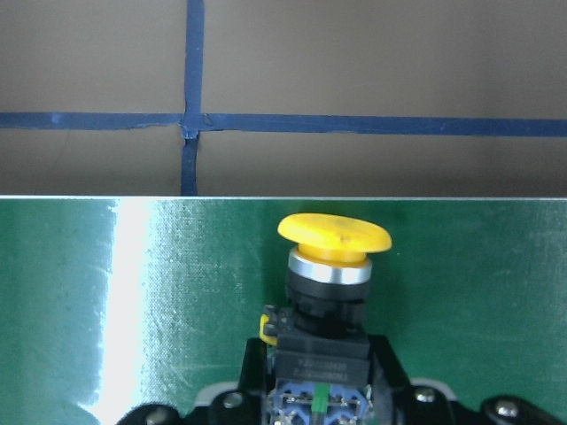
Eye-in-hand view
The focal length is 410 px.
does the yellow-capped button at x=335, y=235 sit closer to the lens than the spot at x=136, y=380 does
yes
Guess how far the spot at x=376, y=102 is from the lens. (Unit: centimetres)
approx. 23.6cm
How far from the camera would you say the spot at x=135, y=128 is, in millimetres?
approx. 238mm
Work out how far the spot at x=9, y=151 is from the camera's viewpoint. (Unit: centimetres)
approx. 23.9cm
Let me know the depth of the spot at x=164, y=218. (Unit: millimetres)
approx. 171mm
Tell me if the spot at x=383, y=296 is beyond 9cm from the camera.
yes
